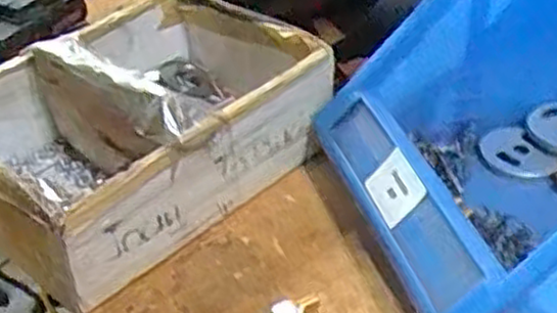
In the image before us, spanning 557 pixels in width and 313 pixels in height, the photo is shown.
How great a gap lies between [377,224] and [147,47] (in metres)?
0.227

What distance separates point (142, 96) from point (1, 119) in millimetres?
120

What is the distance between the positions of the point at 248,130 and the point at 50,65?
5.13 inches

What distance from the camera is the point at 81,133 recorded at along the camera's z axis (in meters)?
0.494

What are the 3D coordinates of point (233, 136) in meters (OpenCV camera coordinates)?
(-0.026, -0.011, 0.437)

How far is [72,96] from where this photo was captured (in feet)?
1.560

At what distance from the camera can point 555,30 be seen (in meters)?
0.496

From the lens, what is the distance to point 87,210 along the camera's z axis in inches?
14.72

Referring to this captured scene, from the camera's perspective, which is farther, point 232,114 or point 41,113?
point 41,113

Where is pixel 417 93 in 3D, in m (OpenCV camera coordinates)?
(0.087, -0.039, 0.487)

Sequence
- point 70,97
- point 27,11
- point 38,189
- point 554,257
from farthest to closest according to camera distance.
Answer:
point 27,11 > point 70,97 > point 38,189 > point 554,257

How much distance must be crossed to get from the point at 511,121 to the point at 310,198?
0.144 metres

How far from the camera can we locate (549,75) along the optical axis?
512 millimetres

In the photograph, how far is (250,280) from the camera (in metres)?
0.434

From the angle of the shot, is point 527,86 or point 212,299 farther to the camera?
point 527,86

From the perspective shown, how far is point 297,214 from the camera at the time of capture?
48.0 cm

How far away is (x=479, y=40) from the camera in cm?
47.9

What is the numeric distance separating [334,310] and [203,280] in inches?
2.95

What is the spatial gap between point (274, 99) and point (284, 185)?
0.236 feet

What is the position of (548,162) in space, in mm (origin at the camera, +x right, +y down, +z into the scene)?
(170, 3, 500)

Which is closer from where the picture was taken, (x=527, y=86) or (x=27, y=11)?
(x=527, y=86)

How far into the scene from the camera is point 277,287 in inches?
16.86

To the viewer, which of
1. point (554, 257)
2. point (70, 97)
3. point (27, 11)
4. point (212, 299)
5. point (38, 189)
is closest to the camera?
point (554, 257)
